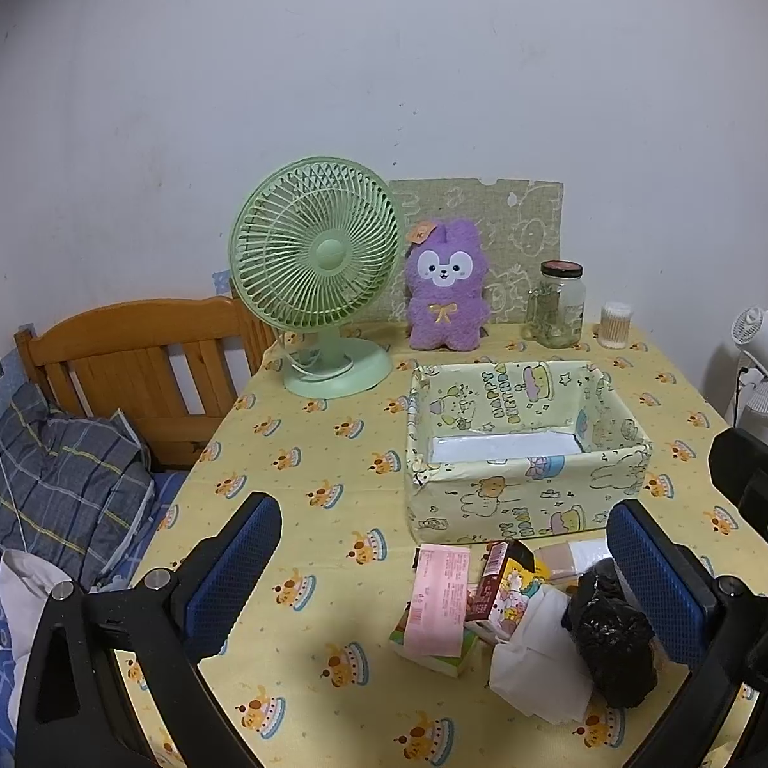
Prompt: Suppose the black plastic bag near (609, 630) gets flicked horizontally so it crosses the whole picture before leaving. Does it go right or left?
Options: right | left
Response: left

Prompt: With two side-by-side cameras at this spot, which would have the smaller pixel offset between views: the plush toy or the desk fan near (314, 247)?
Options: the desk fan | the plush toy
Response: the plush toy

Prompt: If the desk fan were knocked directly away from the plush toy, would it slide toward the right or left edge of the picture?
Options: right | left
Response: left

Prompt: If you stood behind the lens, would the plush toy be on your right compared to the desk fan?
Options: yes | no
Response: yes

